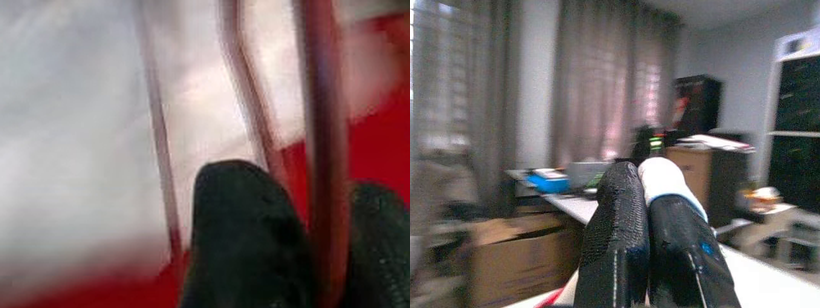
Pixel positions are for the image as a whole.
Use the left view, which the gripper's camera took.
Say the depth of the point at <129, 192>. Reply in plain English. -> The distance from the camera to the point at <129, 192> is 10.0 inches.
Depth reading at the point at <69, 249>? Reply in plain English. -> Along the camera's viewing axis, the point at <69, 249> is 8.9 inches out.
Using depth, how far is the point at <16, 275> from the point at <114, 175>? Reply in plain English. -> The distance separating the point at <16, 275> and the point at <114, 175> is roughly 2.3 inches.
Give me the range from the camera to the point at <334, 265>. Reply in plain English. -> Relative to the camera, the point at <334, 265> sits at a depth of 2.6 inches.
Do you think the point at <16, 275> or the point at <395, 255> is closer to the camera? Reply in plain English. -> Between the point at <16, 275> and the point at <395, 255>, the one that comes first in depth is the point at <395, 255>.
